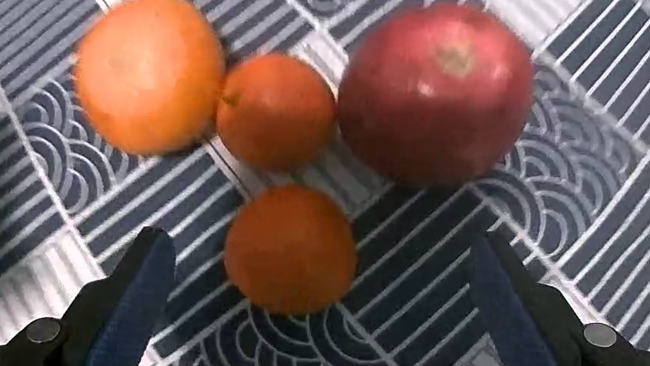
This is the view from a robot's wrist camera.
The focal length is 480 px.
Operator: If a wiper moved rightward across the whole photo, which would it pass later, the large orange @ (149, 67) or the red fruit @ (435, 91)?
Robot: the red fruit
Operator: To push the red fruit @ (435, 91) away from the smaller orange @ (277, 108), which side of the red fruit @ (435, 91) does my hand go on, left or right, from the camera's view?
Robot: left
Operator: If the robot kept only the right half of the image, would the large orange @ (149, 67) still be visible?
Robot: no
